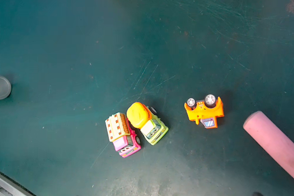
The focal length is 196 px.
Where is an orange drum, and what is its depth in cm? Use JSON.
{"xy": [146, 122], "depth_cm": 24.5}
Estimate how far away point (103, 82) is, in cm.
32.9
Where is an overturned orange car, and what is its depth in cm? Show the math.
Location: (204, 111)
Edge pixels: (188, 116), (223, 109)
Apparent size = √((223 − 188)² + (116 − 109)²) = 36 px
Actual size ≈ 4.1 cm
Depth = focal length × actual size / apparent size = 196 × 4.1 / 36 = 22.3 cm
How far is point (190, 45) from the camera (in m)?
0.285
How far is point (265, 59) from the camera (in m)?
0.241
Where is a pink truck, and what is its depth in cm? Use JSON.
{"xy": [122, 134], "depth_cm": 25.2}
